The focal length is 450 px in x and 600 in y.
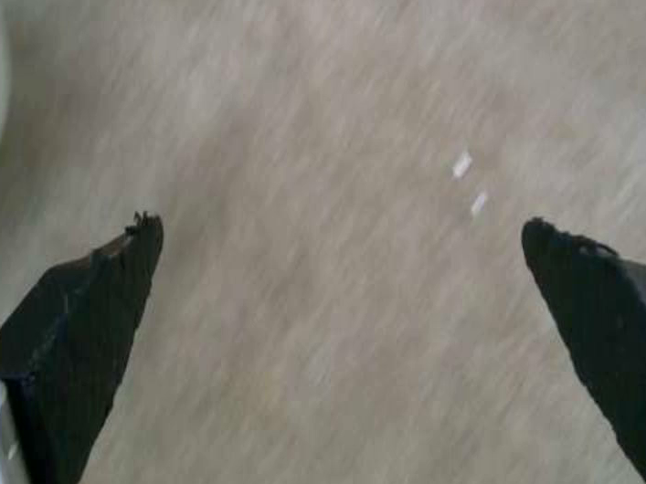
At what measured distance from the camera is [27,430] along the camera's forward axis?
0.233 ft

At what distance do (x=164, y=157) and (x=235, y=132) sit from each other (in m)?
0.05

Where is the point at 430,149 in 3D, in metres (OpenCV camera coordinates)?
(0.076, -0.049, 0.318)

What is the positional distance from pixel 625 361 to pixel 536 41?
28.7cm

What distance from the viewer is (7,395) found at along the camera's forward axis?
6.9 centimetres

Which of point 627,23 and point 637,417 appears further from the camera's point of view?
point 627,23

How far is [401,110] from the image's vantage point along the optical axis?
12.65 inches

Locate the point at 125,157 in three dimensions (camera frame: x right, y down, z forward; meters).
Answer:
(-0.136, -0.044, 0.301)

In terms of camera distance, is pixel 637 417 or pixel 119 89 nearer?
pixel 637 417

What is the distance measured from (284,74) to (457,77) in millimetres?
125

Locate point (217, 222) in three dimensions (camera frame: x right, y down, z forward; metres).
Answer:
(-0.072, -0.010, 0.302)

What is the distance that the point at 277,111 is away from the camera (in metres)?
0.31

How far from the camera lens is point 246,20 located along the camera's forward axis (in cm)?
33.0

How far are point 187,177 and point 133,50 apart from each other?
0.291 ft

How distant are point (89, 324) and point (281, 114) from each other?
24.1 centimetres

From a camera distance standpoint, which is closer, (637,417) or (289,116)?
(637,417)

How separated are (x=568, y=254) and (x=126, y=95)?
0.30m

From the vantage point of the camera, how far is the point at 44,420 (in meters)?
0.07

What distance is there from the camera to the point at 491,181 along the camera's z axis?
30.9 centimetres

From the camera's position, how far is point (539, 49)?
1.077ft

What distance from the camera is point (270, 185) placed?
1.006 feet
